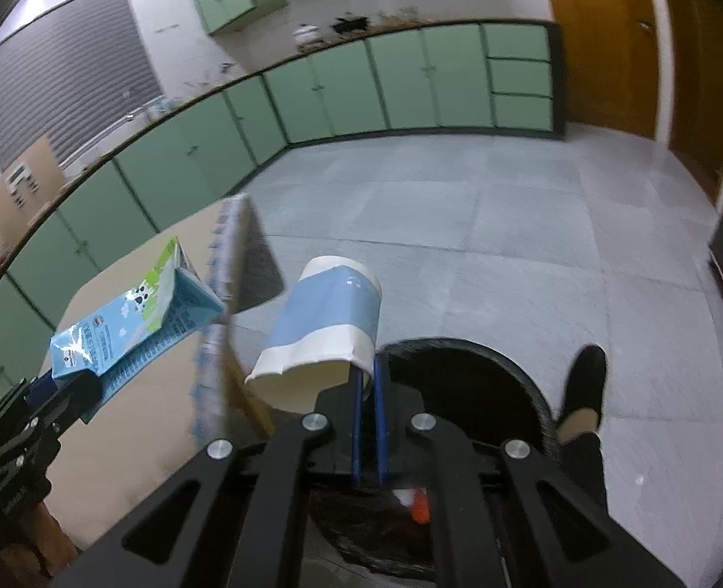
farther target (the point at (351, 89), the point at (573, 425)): The point at (351, 89).
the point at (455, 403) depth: 0.5 m.
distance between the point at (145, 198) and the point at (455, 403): 1.8 m.
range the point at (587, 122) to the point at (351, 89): 1.7 m.
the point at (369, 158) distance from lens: 1.7 m.
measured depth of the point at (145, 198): 1.3 m.
